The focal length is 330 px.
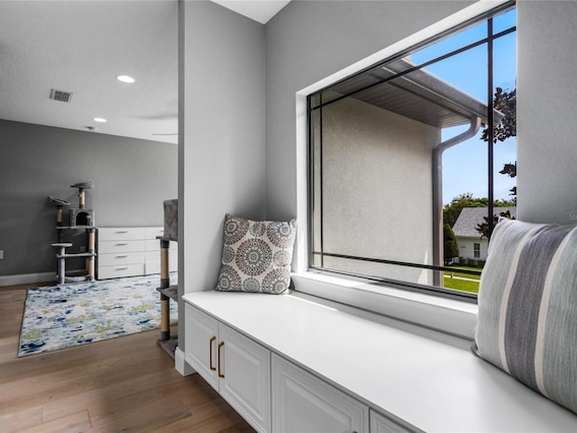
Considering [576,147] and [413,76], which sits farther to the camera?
[413,76]

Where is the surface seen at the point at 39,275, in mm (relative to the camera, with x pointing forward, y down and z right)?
(4870, 901, -3784)

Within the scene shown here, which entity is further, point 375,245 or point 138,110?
point 138,110

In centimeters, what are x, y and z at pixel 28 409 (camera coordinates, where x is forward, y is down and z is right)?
(167, 100, -135)

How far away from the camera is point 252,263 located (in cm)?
204

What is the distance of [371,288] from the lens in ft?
5.50

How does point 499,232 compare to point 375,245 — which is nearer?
point 499,232

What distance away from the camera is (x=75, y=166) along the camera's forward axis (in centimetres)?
517

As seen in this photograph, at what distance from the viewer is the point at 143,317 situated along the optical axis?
310 centimetres

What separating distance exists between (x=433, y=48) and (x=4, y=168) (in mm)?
5703

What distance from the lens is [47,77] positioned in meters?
3.23

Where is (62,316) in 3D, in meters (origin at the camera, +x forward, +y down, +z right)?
(3.11, 0.97, -2.19)

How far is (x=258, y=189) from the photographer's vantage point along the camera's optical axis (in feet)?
7.82

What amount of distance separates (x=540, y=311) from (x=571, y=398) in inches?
7.7

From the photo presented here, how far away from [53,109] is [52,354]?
3.31 meters

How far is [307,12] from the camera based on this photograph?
2.05 metres

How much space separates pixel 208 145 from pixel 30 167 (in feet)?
14.2

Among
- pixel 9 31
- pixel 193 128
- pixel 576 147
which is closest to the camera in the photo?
pixel 576 147

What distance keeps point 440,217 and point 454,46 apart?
0.79m

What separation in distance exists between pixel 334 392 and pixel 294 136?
160 cm

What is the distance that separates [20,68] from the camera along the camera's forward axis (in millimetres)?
3015

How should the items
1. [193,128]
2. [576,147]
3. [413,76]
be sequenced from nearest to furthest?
[576,147]
[413,76]
[193,128]

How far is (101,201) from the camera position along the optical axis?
17.7 feet
